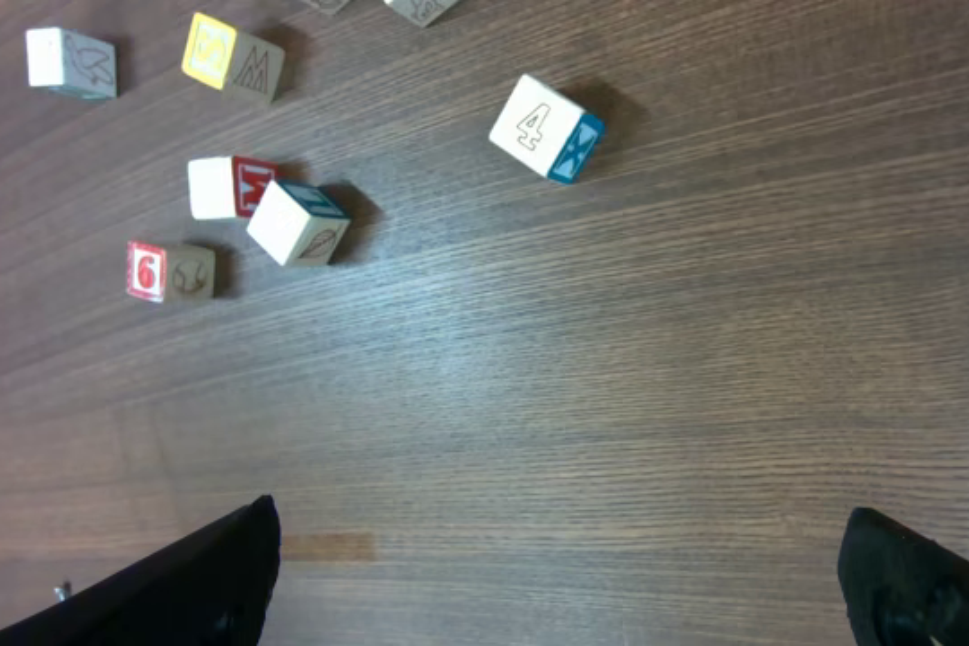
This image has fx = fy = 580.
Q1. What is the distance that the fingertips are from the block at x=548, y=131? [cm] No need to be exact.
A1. I'd put it at 17 cm.

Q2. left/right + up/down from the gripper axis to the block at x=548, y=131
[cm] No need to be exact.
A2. Move the gripper 1 cm to the left and 4 cm up.

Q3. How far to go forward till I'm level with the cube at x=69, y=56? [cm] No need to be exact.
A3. That'd be 28 cm.

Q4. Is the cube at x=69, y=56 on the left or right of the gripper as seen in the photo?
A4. From what I can see, left.

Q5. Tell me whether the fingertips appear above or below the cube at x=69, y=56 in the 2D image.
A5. The fingertips appear below the cube at x=69, y=56 in the 2D image.

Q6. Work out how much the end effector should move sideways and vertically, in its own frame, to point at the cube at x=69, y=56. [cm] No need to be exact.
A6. To center the cube at x=69, y=56 on the tool axis, the gripper moves 28 cm to the left and 7 cm up.

